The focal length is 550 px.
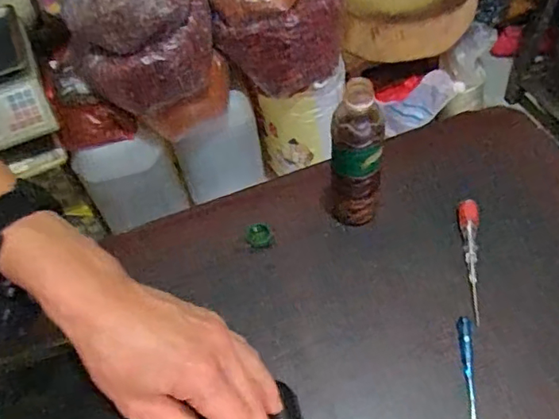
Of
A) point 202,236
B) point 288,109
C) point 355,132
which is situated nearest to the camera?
point 355,132

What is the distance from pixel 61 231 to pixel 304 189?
0.431 meters

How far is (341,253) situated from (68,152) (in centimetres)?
77.5

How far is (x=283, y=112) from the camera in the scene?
4.377 feet

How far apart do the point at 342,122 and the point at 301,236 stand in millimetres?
177

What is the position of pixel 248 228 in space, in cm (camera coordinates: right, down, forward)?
(-4.1, 2.4, 71.2)

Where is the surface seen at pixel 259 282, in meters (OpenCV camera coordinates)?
(-0.025, 0.090, 0.672)

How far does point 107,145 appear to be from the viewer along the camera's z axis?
1222 millimetres

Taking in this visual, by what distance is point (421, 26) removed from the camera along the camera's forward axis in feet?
4.269

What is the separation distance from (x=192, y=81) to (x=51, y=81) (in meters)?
0.337

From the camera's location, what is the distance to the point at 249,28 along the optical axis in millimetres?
1157

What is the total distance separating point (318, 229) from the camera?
714mm

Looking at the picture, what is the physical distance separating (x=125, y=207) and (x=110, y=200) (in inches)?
1.56

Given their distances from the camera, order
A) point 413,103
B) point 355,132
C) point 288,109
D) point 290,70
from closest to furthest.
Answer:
point 355,132
point 290,70
point 288,109
point 413,103

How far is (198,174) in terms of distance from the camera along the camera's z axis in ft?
4.406

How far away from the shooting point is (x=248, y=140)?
1324 mm

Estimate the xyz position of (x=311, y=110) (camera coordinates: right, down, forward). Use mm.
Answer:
(79, -241, 1336)

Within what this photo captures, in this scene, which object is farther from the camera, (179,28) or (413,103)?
(413,103)

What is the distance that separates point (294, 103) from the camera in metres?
1.315

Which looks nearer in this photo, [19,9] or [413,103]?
[19,9]

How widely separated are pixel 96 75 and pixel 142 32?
156 millimetres

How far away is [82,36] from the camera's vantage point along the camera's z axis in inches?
41.31
